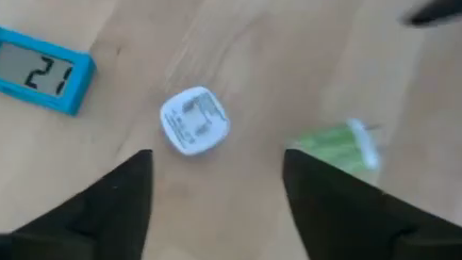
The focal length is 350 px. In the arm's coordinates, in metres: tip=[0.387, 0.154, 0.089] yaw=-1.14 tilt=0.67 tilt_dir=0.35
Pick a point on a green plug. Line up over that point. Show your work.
Green plug: pixel (335, 145)
Going straight down, the gripper lands at: (193, 184)
Gap right in the picture ≈ 0.069 m
Gap up in the picture ≈ 0.017 m
Picture right, in the arm's axes = (cos(yaw), sin(yaw)) = (cos(-1.14), sin(-1.14)) = (0.418, -0.909)
Picture up, in the arm's axes = (-sin(yaw), cos(yaw)) = (0.909, 0.418)
Move = gap right · picture right + gap up · picture up = 0.069 · (0.418, -0.909) + 0.017 · (0.909, 0.418) = (0.044, -0.056) m
Target = tip + move = (0.387, 0.154) + (0.044, -0.056) = (0.431, 0.098) m
Distance to move = √(0.044² + (-0.056)²) = 0.071 m
Already lined up (within 0.02 m)? 0.071 ≥ 0.02, so no
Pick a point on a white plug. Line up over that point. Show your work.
White plug: pixel (195, 122)
Going straight down, the gripper lands at: (193, 184)
Gap right in the picture ≈ -0.002 m
Gap up in the picture ≈ 0.027 m
Picture right, in the arm's axes = (cos(yaw), sin(yaw)) = (cos(-1.14), sin(-1.14)) = (0.418, -0.909)
Picture up, in the arm's axes = (-sin(yaw), cos(yaw)) = (0.909, 0.418)
Move = gap right · picture right + gap up · picture up = -0.002 · (0.418, -0.909) + 0.027 · (0.909, 0.418) = (0.024, 0.013) m
Target = tip + move = (0.387, 0.154) + (0.024, 0.013) = (0.411, 0.167) m
Distance to move = √(0.024² + 0.013²) = 0.027 m
Already lined up (within 0.02 m)? 0.027 ≥ 0.02, so no
